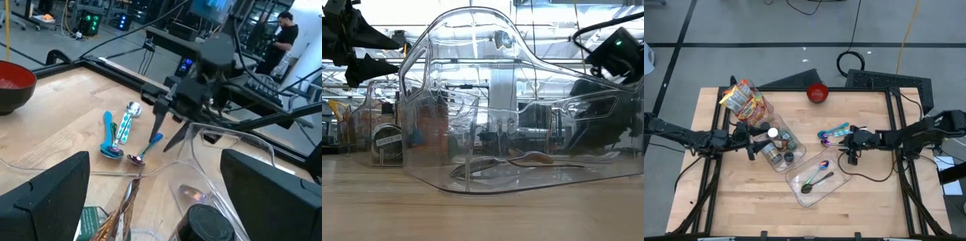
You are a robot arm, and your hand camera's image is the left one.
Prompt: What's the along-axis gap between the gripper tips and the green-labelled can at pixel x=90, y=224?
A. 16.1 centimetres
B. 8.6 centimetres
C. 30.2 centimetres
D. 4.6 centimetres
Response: B.

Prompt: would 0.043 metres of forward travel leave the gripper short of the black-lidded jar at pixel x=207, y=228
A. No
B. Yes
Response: B.

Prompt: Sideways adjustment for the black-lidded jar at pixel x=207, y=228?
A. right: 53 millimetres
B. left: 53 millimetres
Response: A.

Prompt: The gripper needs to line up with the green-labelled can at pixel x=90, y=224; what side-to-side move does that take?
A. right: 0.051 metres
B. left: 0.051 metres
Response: B.

